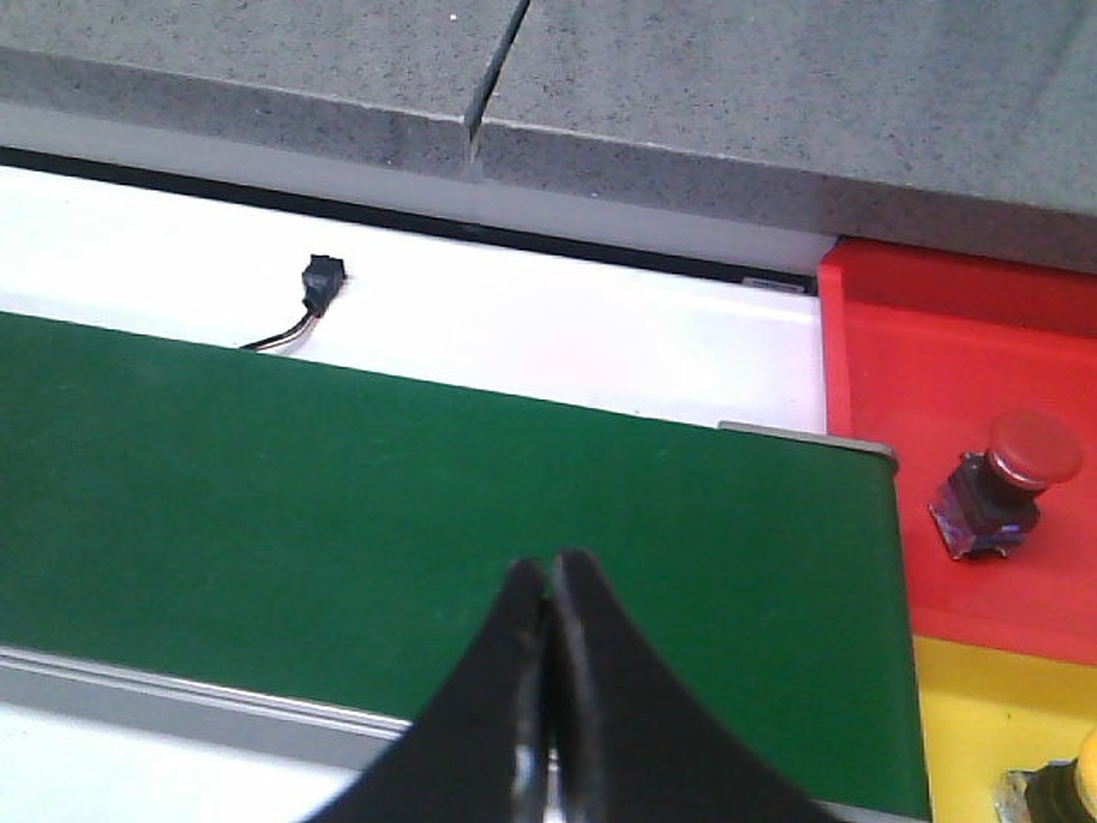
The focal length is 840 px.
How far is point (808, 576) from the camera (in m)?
0.331
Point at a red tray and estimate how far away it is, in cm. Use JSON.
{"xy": [943, 342], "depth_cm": 51.3}
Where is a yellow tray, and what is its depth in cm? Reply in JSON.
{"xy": [1000, 710], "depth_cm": 36.8}
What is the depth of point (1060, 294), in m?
0.498
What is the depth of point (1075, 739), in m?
0.364
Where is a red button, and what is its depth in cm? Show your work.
Location: (1037, 453)
Edge pixels: (1036, 412), (1036, 486)
Apparent size = 486 - 412 = 74 px
Real size ≈ 3.4 cm
Depth = focal length × real size / apparent size = 840 × 3.4 / 74 = 38.6 cm
